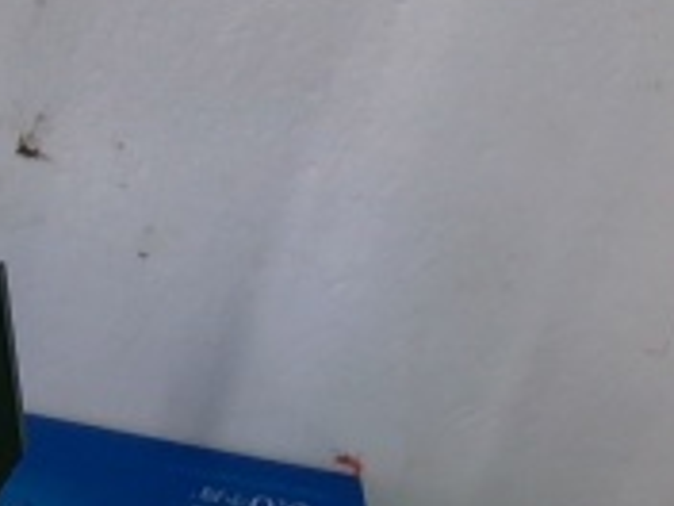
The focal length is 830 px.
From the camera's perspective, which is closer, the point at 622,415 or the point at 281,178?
the point at 281,178

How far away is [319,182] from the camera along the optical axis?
0.772 ft

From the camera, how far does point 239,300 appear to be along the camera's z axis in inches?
9.51

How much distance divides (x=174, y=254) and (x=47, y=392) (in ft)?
0.19

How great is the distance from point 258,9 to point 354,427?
125mm

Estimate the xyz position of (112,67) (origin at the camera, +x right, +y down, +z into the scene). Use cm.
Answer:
(-6.0, -5.0, 22.3)

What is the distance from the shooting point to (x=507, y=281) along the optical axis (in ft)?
0.81

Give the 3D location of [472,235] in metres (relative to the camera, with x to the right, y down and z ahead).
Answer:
(0.039, -0.005, 0.243)

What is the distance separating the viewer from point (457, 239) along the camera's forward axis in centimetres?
24.3

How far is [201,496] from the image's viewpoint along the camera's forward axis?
0.22 metres

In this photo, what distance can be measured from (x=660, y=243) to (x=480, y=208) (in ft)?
0.18

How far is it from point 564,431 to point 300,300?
9.4 centimetres

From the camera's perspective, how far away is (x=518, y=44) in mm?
231

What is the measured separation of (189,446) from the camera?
248mm

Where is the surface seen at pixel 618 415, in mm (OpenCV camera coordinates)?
(88, 51, 262)

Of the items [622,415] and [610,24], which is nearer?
[610,24]

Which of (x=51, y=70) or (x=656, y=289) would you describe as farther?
(x=656, y=289)

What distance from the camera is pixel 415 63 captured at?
0.23m

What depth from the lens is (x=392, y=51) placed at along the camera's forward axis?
0.749 feet

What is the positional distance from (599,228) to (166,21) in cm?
13.5

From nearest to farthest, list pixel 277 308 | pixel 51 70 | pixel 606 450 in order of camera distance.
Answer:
1. pixel 51 70
2. pixel 277 308
3. pixel 606 450

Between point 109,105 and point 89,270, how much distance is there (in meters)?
0.05

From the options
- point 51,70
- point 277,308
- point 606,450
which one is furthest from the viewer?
point 606,450
